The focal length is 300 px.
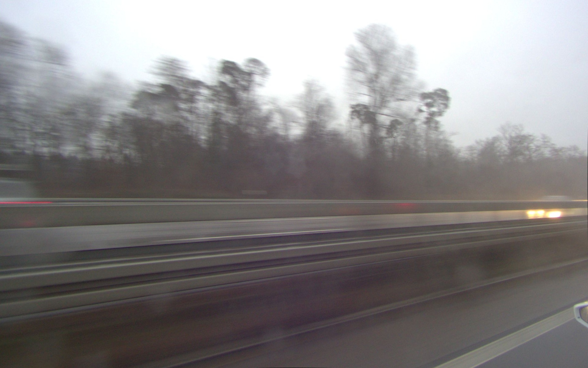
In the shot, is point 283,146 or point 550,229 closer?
point 550,229

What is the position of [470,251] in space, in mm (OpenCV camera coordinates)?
(3478, 1254, 6016)

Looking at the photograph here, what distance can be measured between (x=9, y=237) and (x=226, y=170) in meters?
31.6

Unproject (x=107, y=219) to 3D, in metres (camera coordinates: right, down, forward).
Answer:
(-1.77, 0.30, 2.82)

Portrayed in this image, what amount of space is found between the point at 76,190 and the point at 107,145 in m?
37.4

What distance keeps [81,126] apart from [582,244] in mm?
40290

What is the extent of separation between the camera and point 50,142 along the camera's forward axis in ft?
126

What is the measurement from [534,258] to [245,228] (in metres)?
5.77

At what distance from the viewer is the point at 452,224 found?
6.69m

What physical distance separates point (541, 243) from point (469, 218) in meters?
1.80

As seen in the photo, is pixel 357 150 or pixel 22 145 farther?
pixel 357 150

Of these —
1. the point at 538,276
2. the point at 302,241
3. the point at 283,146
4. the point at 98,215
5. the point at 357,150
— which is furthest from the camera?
the point at 283,146

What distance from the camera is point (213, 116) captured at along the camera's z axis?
50216 mm

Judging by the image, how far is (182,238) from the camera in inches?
143

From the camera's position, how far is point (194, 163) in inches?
1771

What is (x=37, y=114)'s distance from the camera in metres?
41.2

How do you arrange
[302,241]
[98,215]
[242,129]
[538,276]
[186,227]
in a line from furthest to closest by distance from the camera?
[242,129] → [538,276] → [302,241] → [186,227] → [98,215]

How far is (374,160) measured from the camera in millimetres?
44209

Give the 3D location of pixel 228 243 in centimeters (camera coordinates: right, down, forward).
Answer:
(-88, 72, 393)

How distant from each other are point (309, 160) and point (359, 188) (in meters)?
8.42

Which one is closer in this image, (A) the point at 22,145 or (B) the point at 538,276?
(B) the point at 538,276

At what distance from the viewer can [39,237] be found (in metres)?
2.56

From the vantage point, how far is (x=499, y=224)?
7.05m
